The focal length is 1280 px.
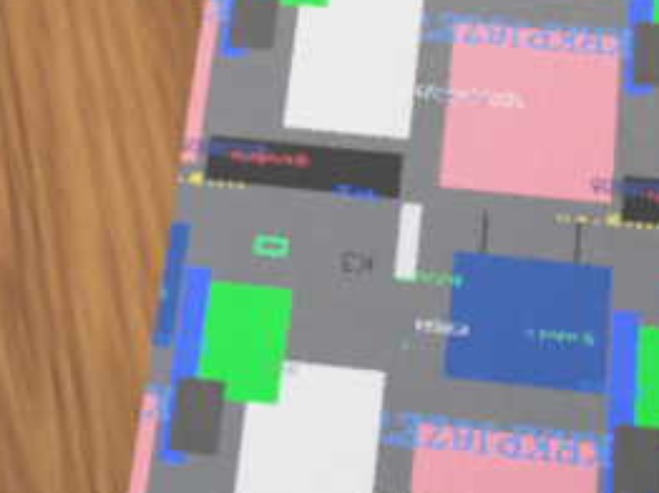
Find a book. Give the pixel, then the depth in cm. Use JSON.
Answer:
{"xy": [592, 318], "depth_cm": 21.0}

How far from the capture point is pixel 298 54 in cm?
22.3

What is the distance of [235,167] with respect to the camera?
21.8 cm

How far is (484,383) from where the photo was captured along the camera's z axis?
0.680ft

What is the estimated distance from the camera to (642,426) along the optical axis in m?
0.20
